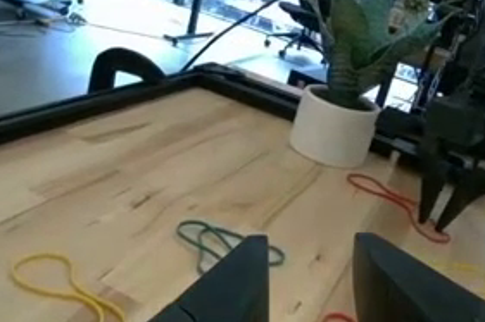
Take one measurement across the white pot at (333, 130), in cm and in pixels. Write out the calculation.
Actual size ≈ 9.8 cm
Edges: (297, 115), (372, 140)
Size in pixels = sqrt((372 - 297)^2 + (140 - 115)^2) = 79 px
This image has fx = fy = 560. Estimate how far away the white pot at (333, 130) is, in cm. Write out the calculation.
Depth = focal length * actual size / size in pixels = 560 * 9.8 / 79 = 69.5 cm
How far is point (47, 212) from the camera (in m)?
0.431
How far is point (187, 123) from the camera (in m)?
0.689
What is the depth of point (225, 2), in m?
4.110
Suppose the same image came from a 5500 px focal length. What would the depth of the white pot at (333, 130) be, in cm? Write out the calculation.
Depth = focal length * actual size / size in pixels = 5500 * 9.8 / 79 = 682.3 cm
